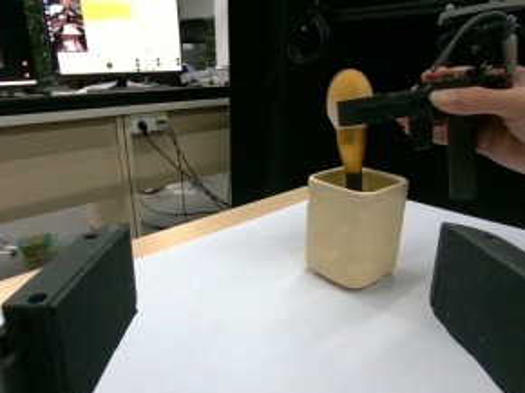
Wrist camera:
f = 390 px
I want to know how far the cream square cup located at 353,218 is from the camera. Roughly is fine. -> Its depth is about 38 cm.
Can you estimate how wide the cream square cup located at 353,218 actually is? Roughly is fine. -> The cream square cup located at 353,218: about 10 cm.
